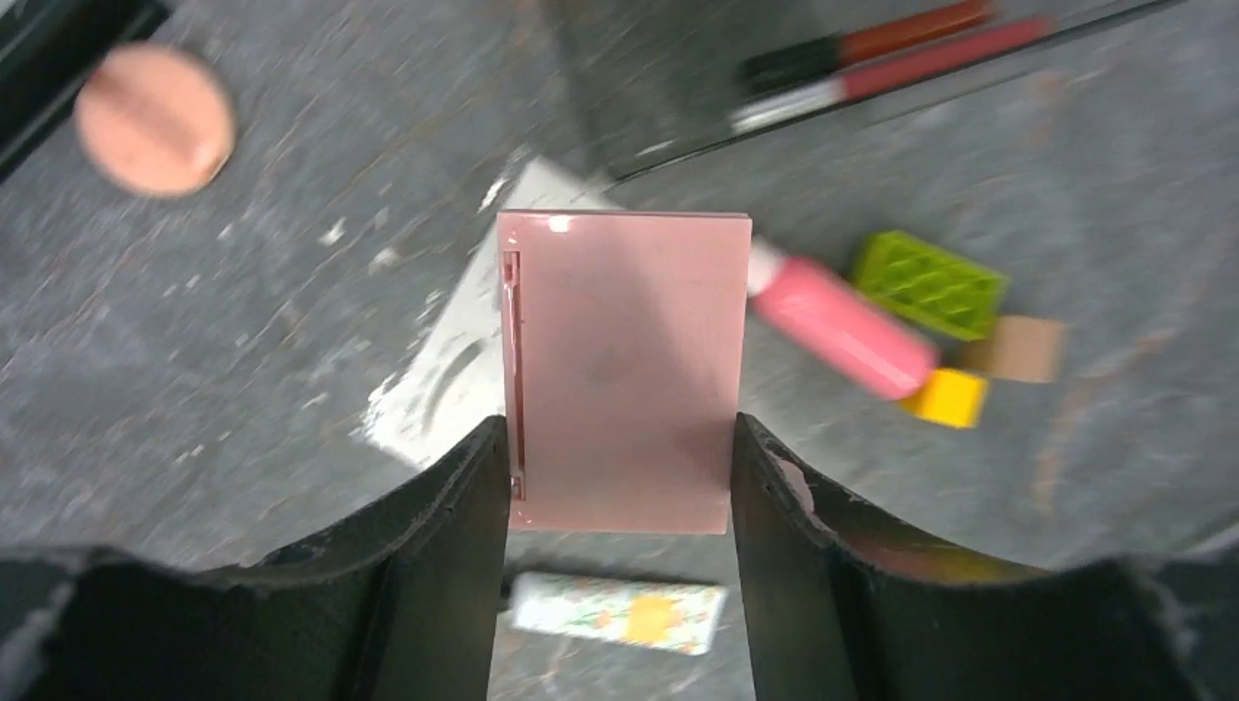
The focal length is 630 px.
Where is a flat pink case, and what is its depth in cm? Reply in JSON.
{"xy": [621, 338], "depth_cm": 13.2}
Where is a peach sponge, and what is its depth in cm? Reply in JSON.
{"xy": [155, 119], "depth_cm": 26.0}
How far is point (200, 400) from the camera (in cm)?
28.6
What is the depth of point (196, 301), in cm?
28.1
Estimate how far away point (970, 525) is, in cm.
33.8
